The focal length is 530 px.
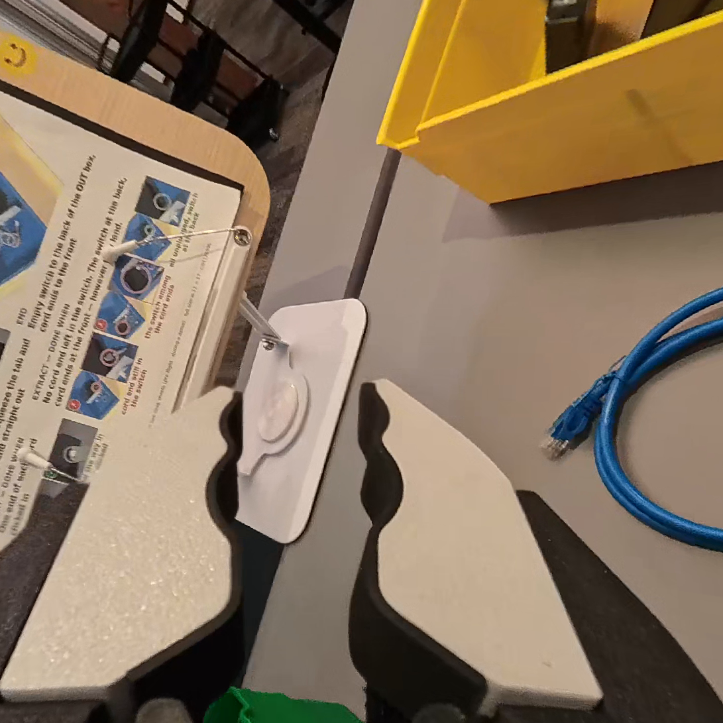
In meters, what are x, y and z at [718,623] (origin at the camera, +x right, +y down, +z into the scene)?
(0.149, 0.113, 0.230)

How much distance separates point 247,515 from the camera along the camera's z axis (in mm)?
490

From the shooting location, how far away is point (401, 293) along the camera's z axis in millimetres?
456

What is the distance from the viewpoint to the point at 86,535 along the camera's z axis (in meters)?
0.076

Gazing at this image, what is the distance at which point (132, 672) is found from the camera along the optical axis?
57 millimetres

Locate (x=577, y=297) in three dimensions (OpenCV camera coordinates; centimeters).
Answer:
(12.4, -3.3, 33.9)

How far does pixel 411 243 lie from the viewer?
1.538ft

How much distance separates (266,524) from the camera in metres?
0.464

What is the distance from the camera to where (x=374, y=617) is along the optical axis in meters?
0.068

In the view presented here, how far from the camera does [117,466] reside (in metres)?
0.091

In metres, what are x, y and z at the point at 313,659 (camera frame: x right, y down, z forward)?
(-0.038, 0.226, 0.374)

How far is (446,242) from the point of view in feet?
1.443
